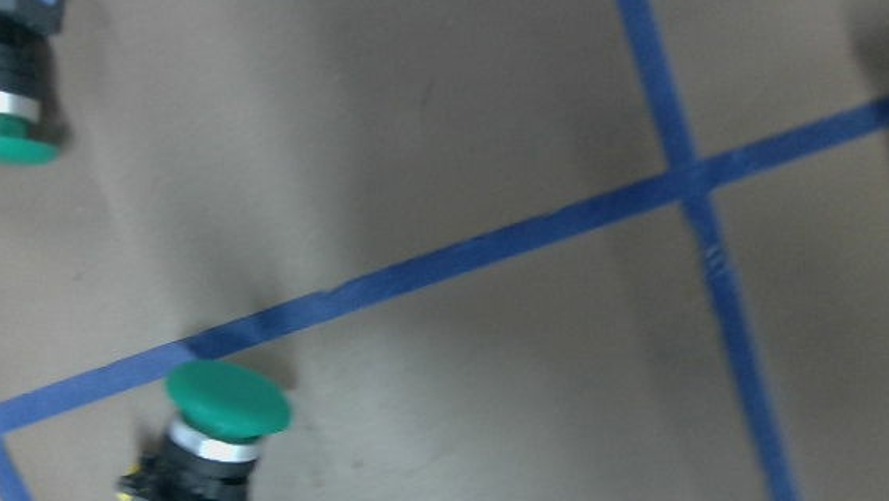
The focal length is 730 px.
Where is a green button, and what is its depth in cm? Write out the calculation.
Location: (223, 399)
Endpoints: (165, 381), (288, 422)
Apparent size = √((288 - 165)² + (422 - 381)²) = 130 px
Real size ≈ 3.7 cm
Distance from the camera = focal length · real size / apparent size = 730 · 3.7 / 130 = 20.8 cm
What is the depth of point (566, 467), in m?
0.25
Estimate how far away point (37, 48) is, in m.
0.22
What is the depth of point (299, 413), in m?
0.24
